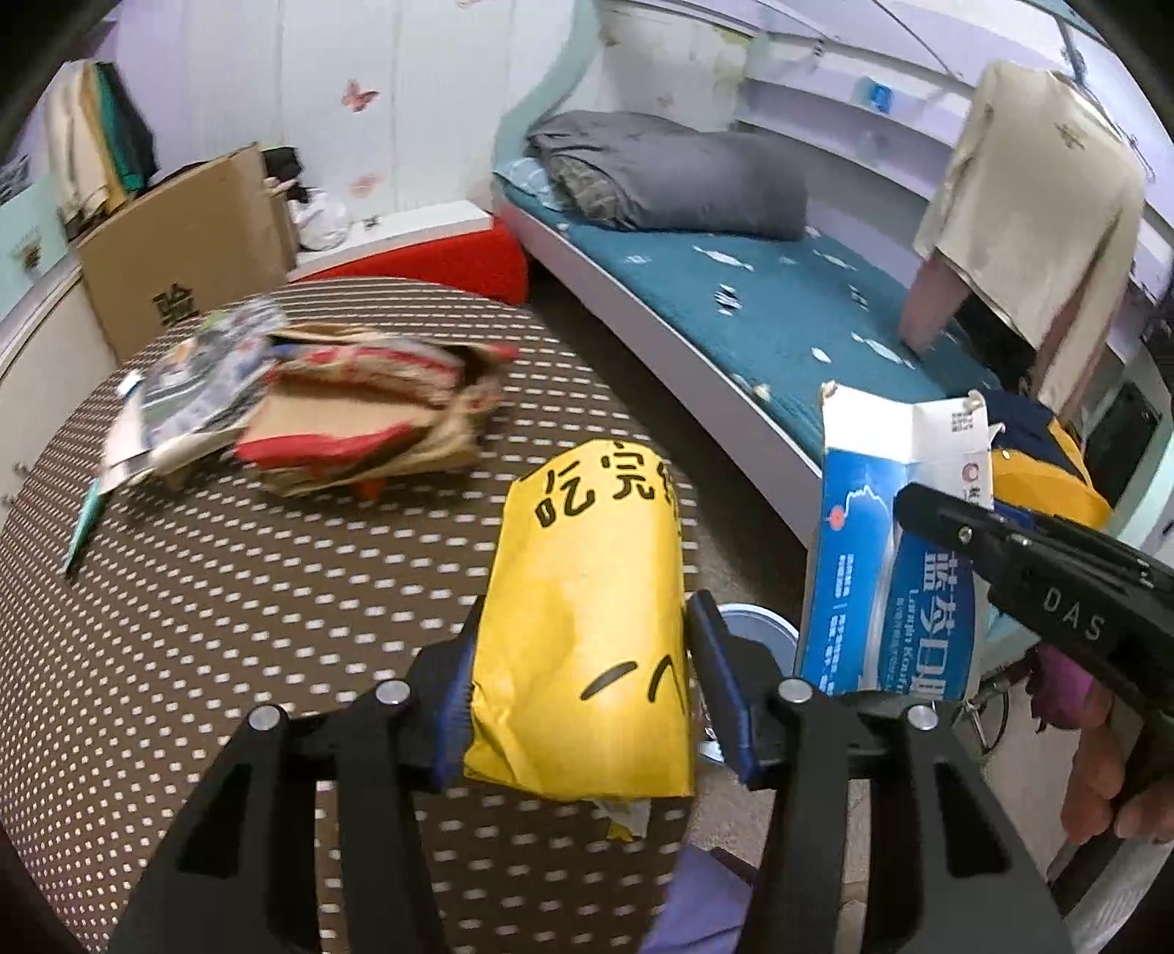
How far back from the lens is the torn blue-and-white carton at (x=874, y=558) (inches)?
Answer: 5.5 in
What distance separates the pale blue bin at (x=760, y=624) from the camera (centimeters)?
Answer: 64.3 cm
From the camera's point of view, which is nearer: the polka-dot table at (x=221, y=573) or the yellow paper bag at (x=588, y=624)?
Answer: The yellow paper bag
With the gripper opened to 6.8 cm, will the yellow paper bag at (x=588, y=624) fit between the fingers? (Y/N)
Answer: Y
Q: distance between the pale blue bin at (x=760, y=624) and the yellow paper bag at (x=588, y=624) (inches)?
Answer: 25.1 in
